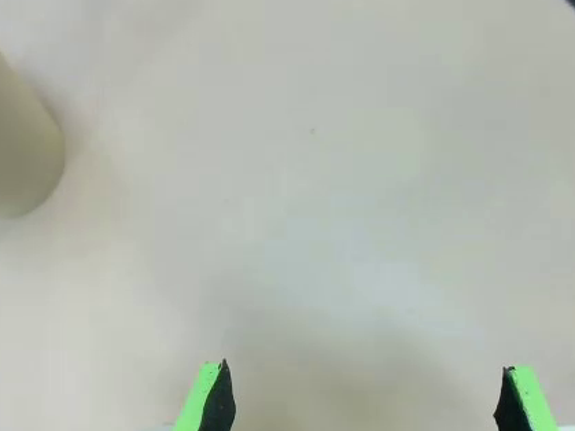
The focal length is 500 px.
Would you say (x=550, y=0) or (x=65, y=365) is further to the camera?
(x=550, y=0)

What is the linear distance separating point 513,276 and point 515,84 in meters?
0.122

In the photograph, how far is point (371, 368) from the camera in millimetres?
254

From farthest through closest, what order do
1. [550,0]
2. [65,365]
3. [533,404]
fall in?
[550,0] > [65,365] > [533,404]

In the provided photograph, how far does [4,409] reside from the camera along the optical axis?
241 millimetres

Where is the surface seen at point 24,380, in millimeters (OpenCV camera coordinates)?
(-153, 92, 245)

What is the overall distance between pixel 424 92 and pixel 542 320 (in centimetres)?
15.4

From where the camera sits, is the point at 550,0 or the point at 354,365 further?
the point at 550,0

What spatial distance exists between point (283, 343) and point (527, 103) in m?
0.210

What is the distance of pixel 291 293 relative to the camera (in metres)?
0.259

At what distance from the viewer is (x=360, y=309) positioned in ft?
0.849

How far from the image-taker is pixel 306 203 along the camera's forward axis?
267 millimetres

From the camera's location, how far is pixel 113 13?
28.3 centimetres

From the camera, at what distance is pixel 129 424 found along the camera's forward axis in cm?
24.4

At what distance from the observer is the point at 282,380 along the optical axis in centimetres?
25.1

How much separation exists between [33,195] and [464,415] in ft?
0.871

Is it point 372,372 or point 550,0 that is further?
point 550,0

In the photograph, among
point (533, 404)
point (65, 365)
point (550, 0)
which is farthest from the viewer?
point (550, 0)

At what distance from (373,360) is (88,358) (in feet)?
0.512

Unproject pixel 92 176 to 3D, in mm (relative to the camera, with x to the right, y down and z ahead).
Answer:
(-111, -23, 266)

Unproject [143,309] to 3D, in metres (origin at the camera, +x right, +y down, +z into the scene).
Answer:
(-0.078, 0.050, 0.255)

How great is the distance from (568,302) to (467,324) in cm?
7.1

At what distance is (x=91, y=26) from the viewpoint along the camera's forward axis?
0.923 ft
